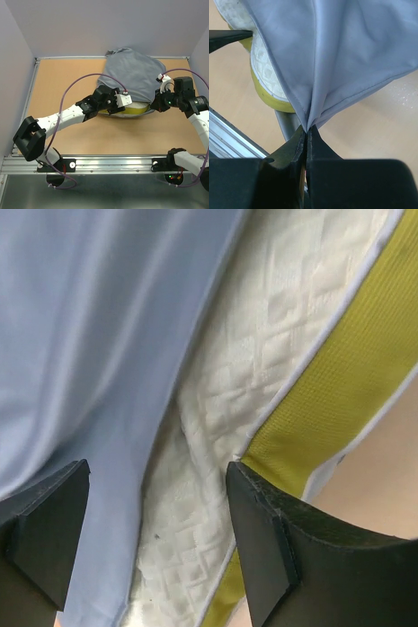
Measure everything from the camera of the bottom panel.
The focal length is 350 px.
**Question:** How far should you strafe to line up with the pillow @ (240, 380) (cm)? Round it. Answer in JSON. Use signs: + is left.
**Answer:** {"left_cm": -3}

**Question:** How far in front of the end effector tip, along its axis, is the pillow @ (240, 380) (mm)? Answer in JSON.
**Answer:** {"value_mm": 16}

